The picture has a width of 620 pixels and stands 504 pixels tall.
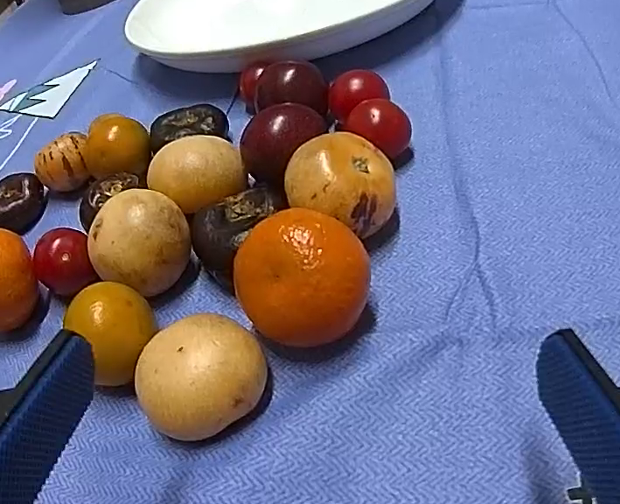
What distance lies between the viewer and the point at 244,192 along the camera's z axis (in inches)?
8.87

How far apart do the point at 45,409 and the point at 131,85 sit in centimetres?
33.0

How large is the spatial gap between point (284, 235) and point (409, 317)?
53 millimetres

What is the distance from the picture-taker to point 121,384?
18.6 centimetres

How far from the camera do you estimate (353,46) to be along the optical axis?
304mm

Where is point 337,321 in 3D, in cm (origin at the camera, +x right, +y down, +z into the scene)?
(0.8, 2.2, 16.9)

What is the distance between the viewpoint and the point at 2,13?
144.9cm

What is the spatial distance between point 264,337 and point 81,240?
9.5cm

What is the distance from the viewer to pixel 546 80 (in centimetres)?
25.6

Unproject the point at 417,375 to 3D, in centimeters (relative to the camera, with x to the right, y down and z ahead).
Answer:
(3.5, 4.1, 16.9)

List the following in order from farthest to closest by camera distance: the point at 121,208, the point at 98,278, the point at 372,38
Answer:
the point at 372,38 → the point at 98,278 → the point at 121,208

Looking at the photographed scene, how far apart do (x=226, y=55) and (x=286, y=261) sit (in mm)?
172

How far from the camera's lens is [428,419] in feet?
0.517

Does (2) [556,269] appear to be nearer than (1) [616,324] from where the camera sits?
No

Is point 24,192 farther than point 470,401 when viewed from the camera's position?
Yes

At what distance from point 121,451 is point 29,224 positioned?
16.7cm

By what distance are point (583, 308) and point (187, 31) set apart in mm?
358

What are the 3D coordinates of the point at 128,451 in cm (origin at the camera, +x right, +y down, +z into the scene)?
(-6.3, 7.2, 17.4)

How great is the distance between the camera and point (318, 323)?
168mm

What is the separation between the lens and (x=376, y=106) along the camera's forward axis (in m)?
0.233

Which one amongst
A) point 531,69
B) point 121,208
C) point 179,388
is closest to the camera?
point 179,388

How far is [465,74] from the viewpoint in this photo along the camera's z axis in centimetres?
27.8

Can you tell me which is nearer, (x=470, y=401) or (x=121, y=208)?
(x=470, y=401)
